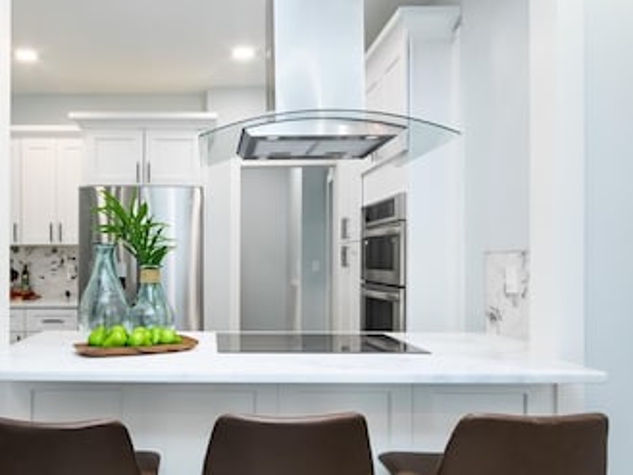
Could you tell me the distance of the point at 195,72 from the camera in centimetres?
491

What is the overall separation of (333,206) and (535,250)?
109 inches

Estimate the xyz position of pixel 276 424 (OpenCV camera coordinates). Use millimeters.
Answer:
(-100, 450, 1517)

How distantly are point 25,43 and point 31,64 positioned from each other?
417 mm

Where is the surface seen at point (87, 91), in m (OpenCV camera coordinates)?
(-1.95, -1.24, 5.28)

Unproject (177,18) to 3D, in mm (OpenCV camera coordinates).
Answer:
(-853, -1323, 3893)

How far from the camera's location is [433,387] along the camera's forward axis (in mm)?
2134

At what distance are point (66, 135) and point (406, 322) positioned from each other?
338 centimetres

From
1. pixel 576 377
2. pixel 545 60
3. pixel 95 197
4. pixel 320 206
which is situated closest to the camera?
pixel 576 377

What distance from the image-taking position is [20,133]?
199 inches

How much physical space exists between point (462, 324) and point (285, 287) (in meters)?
2.78

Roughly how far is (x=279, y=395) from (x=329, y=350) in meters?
0.28

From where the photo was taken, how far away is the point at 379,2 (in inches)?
154

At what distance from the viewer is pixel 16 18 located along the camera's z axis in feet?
12.3

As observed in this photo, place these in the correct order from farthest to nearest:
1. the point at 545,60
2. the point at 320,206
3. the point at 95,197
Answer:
the point at 320,206 → the point at 95,197 → the point at 545,60

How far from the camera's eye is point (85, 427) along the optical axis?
1446 millimetres

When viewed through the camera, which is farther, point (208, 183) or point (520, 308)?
point (208, 183)

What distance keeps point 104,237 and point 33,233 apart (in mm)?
976

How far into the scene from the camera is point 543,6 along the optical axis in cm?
237

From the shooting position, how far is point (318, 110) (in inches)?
95.4

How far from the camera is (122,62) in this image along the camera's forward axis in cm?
462

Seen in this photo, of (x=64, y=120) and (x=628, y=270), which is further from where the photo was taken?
(x=64, y=120)
